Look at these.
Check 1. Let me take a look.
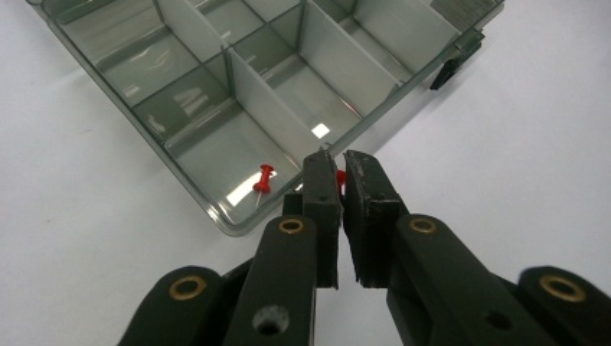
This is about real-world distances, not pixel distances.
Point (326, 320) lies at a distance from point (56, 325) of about 12 centimeters.
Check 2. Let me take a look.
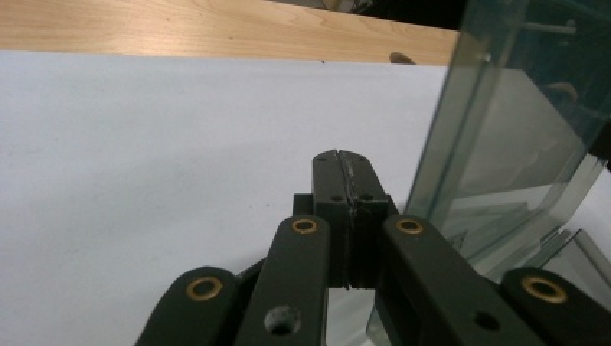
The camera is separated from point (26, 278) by 11 centimeters.
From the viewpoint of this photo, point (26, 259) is 11 centimeters away.
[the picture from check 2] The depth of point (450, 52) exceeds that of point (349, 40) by 11 centimeters.
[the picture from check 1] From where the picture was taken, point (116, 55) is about 17 centimeters away.
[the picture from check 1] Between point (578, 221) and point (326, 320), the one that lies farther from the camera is point (578, 221).
